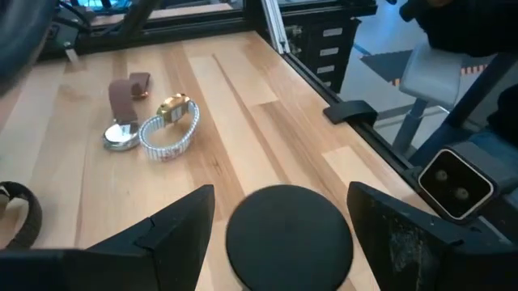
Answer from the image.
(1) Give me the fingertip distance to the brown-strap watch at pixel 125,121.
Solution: Distance from the claw tips to the brown-strap watch at pixel 125,121 is estimated at 23.1 cm.
